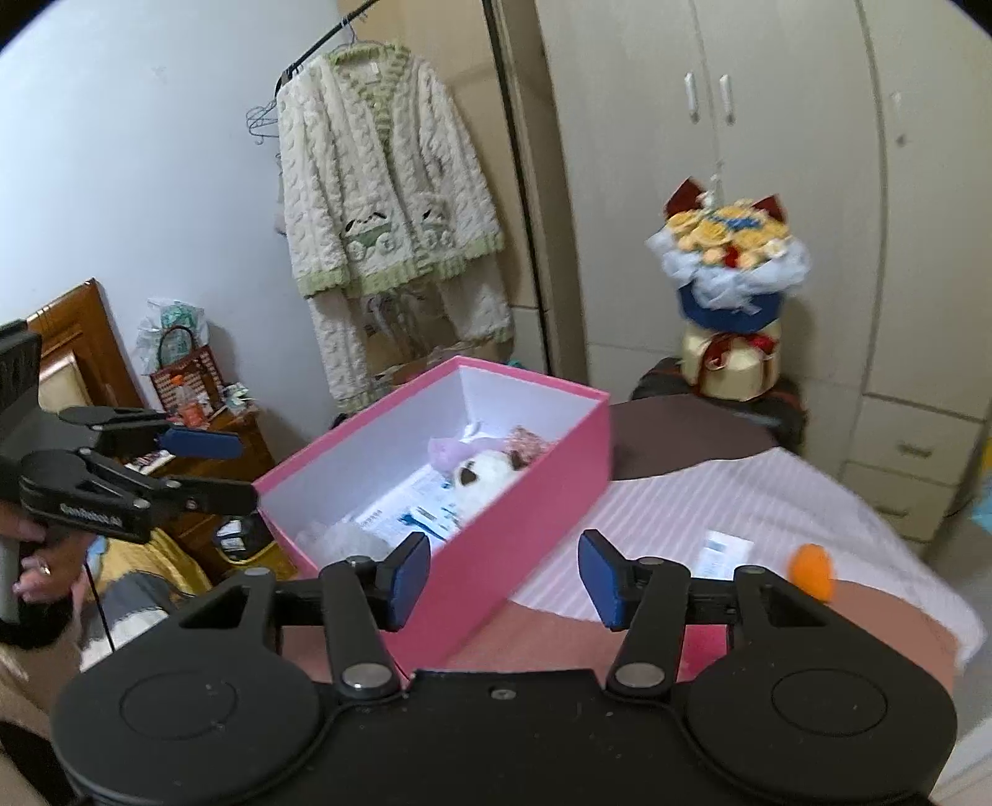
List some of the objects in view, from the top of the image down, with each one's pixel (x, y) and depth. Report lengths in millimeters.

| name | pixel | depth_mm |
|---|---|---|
| white knit cardigan | [385, 188] | 952 |
| flower bouquet | [731, 267] | 613 |
| clear plastic bag | [162, 314] | 1095 |
| brown woven basket | [199, 372] | 1153 |
| pink object | [528, 445] | 408 |
| pink object | [445, 454] | 463 |
| pink box | [350, 466] | 463 |
| white plush toy | [479, 480] | 384 |
| striped cloth | [773, 500] | 417 |
| white card | [424, 501] | 461 |
| white card | [720, 553] | 344 |
| orange ball | [810, 569] | 306 |

